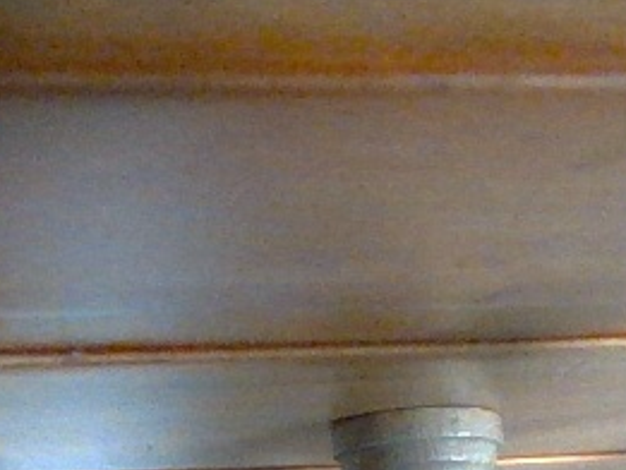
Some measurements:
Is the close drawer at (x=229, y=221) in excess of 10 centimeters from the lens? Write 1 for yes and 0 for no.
0

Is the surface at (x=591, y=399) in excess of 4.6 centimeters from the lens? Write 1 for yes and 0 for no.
1

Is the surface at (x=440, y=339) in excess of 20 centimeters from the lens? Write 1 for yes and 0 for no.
0

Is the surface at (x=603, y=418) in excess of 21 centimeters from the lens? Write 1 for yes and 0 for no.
0

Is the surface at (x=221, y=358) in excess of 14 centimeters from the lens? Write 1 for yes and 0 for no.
0

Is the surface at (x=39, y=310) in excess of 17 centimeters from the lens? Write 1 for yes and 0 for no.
0

